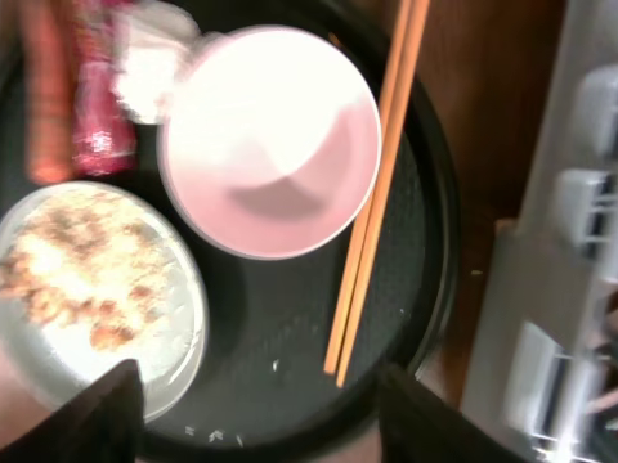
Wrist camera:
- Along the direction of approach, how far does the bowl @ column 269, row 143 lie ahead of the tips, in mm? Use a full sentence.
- For the fingertips to be even with the bowl @ column 269, row 143, the arm must advance 197 mm.
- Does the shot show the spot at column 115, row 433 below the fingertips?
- Yes.
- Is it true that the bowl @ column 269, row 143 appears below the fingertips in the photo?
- No.
